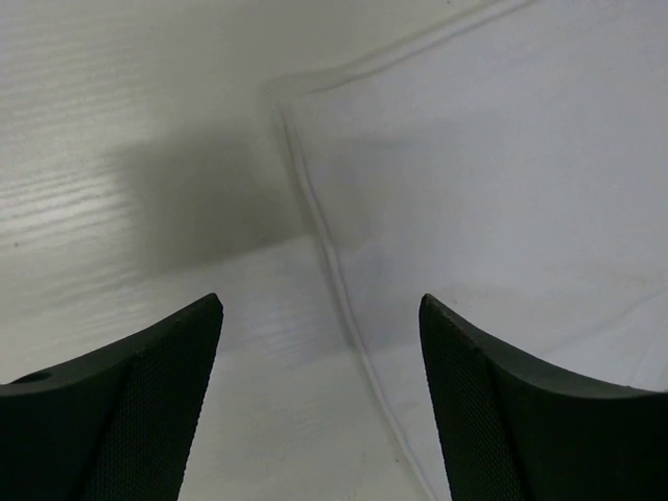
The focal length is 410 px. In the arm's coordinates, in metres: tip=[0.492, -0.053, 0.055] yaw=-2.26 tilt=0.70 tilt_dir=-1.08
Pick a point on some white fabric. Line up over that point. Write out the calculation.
White fabric: at (481, 162)
Spot straight below the gripper: (295, 271)
Offset right in the image: about 0.091 m
Offset up in the image: about 0.047 m
Image right, in the arm's axes = (cos(yaw), sin(yaw)) = (cos(-2.26), sin(-2.26)) = (-0.636, -0.772)
Image up, in the arm's axes = (-sin(yaw), cos(yaw)) = (0.772, -0.636)
Move = offset right * image right + offset up * image up = 0.091 * (-0.636, -0.772) + 0.047 * (0.772, -0.636) = (-0.022, -0.100) m
Target = tip + move = (0.492, -0.053) + (-0.022, -0.100) = (0.470, -0.153) m
Length of the move = sqrt((-0.022)^2 + (-0.100)^2) = 0.102 m
Lined up before moving (within 0.02 m)? 0.102 >= 0.02, so no
